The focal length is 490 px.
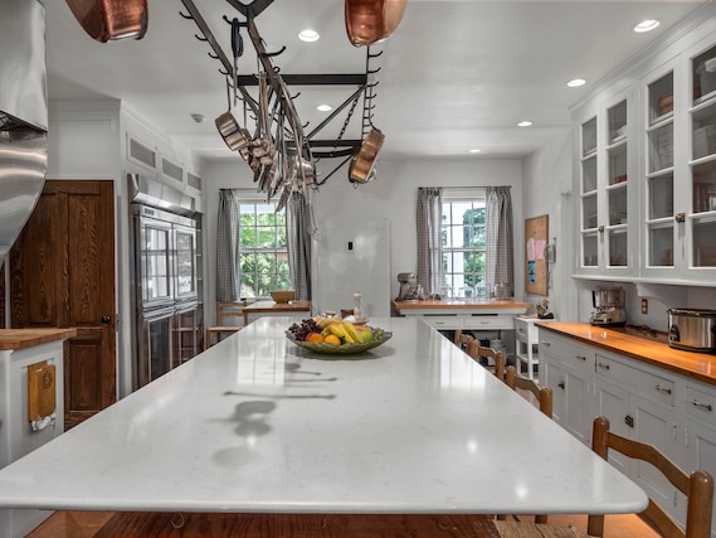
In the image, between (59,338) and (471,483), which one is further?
(59,338)

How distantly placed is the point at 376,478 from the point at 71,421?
3.77m

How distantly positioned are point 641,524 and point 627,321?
1531mm

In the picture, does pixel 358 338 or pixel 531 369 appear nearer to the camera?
pixel 358 338

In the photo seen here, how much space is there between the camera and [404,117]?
171 inches

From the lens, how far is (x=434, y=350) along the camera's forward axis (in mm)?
2215

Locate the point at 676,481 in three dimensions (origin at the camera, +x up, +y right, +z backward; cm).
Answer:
(-42, 63, -97)

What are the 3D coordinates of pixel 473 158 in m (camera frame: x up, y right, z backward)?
(1.36, 1.42, -6.00)

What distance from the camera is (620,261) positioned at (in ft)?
10.6

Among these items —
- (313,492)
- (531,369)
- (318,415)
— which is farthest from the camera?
(531,369)

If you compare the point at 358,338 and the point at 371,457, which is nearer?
the point at 371,457

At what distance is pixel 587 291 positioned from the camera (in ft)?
13.9

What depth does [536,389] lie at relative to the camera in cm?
160

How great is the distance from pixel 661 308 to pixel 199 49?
10.9 ft

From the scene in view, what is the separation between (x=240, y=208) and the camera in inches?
246

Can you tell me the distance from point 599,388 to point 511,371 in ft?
4.57

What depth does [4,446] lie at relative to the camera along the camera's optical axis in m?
2.08

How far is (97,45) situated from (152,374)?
267 cm

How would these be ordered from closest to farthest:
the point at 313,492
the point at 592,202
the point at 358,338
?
1. the point at 313,492
2. the point at 358,338
3. the point at 592,202

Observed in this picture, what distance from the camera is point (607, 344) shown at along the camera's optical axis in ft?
9.07

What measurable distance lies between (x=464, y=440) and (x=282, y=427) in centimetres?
42

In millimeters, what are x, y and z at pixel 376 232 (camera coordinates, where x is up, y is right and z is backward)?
(414, 214, -5534)

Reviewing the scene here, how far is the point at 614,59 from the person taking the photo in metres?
3.11
